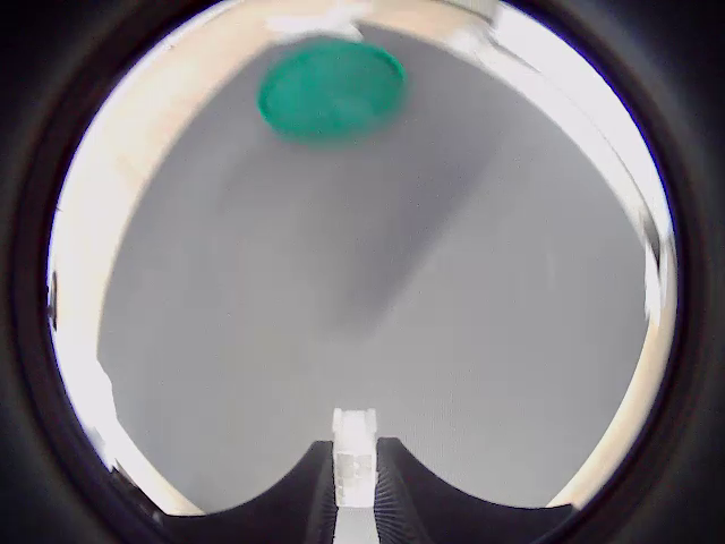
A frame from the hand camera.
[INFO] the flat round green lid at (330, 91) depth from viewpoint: 14.6 centimetres
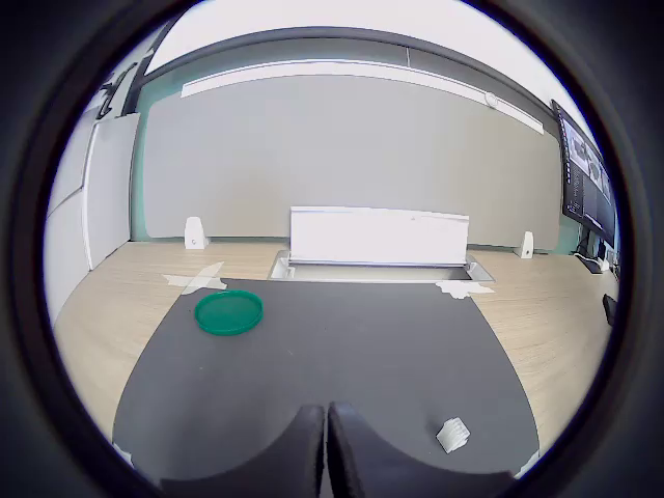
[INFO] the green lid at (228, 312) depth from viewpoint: 31.3 centimetres
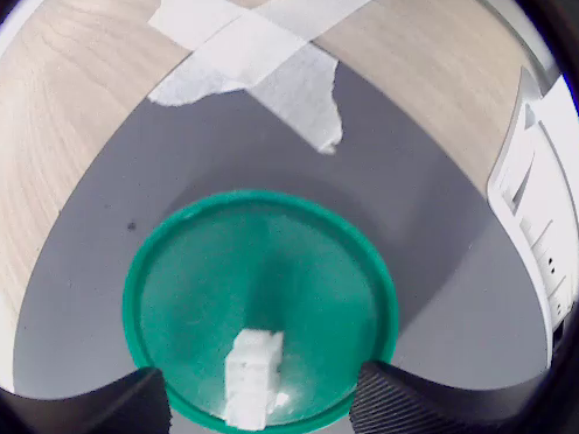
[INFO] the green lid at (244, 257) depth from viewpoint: 9.5 centimetres
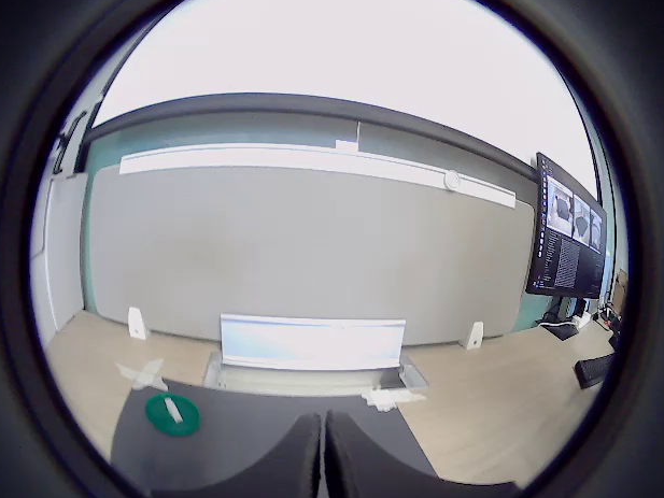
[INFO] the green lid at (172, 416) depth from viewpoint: 25.7 centimetres
